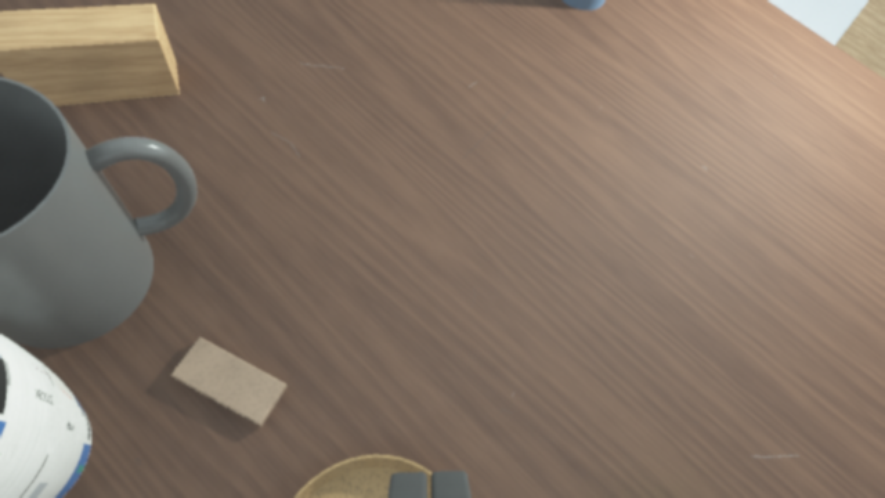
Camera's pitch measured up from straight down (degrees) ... 28 degrees
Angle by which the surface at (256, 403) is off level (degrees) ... 0 degrees
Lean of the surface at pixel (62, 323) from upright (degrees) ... 1 degree
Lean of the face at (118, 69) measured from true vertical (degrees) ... 0 degrees
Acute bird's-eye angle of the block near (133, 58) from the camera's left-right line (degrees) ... 17 degrees
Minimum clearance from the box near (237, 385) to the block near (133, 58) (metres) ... 0.172 m
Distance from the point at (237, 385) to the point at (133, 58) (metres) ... 0.206 m
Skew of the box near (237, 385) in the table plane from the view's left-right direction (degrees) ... 26 degrees
